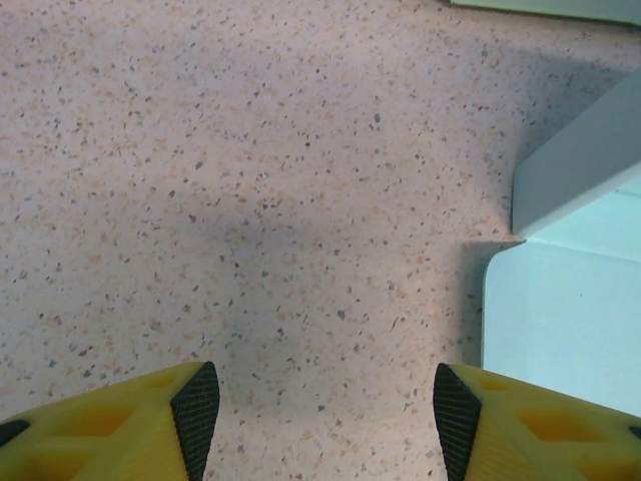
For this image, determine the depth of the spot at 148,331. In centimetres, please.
16.1 cm
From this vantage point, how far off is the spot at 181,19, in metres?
0.208 m
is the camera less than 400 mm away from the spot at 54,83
yes
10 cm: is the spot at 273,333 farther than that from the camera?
yes
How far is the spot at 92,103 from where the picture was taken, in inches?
7.4 in
